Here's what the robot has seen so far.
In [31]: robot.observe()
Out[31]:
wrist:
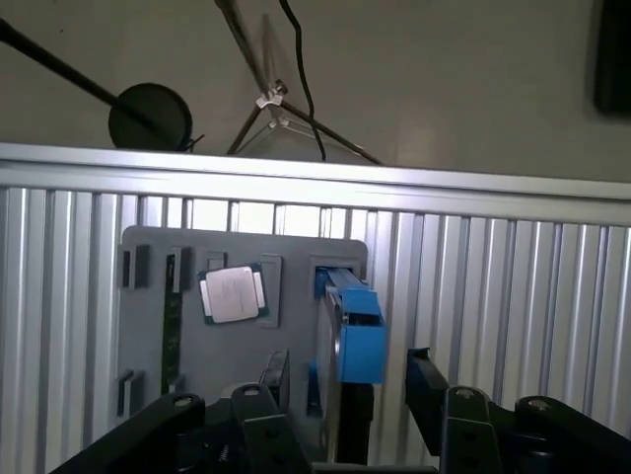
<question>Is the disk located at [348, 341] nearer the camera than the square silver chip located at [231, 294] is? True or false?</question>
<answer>true</answer>
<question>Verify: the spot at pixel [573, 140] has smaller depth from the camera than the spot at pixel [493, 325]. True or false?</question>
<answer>false</answer>
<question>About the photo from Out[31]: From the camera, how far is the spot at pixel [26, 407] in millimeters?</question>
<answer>327</answer>
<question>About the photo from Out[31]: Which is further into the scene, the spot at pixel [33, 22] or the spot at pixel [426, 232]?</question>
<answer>spot at pixel [33, 22]</answer>
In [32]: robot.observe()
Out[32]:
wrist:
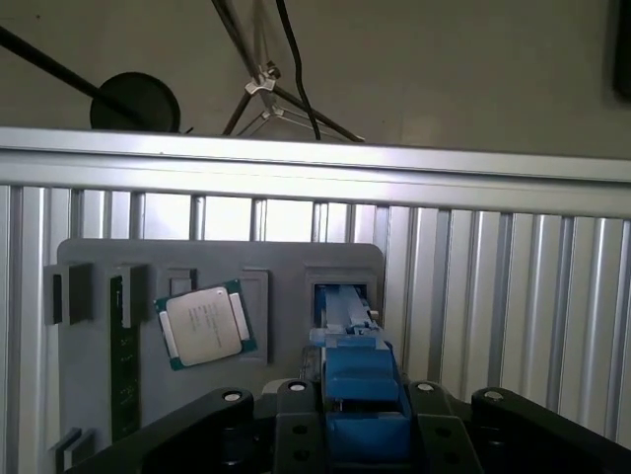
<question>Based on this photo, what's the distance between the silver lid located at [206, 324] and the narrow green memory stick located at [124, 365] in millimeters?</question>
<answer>56</answer>
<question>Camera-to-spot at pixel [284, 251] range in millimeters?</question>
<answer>249</answer>
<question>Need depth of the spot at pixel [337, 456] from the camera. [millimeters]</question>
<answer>94</answer>
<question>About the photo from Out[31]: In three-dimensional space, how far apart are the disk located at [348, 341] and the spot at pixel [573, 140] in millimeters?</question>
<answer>1258</answer>
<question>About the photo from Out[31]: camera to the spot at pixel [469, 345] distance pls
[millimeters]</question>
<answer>340</answer>
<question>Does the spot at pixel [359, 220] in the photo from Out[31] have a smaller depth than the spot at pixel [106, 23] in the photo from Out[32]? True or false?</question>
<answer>true</answer>
